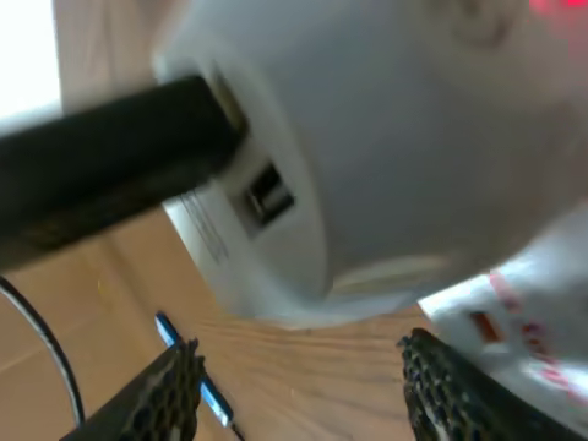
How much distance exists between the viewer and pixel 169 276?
0.379 m

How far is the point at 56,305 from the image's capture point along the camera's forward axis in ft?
3.336

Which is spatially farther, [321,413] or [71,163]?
[321,413]

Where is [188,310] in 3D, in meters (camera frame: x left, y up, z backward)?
(0.103, -0.088, -0.386)

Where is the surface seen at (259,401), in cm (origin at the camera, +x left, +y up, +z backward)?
(3.0, -15.3, -33.7)

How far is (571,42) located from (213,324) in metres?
0.323

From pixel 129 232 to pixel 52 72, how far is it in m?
0.170

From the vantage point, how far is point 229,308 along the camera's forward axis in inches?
2.79

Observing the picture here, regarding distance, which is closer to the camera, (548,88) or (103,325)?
(548,88)

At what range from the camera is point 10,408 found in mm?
952

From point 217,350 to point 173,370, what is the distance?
31.0 centimetres

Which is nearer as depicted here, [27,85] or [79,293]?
[27,85]

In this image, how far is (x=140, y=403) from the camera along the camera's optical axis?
0.212 feet

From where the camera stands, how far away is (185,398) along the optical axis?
0.290ft

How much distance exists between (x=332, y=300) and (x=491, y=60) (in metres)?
0.027

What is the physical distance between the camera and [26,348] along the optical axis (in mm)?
980

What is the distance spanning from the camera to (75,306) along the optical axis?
1.037 m
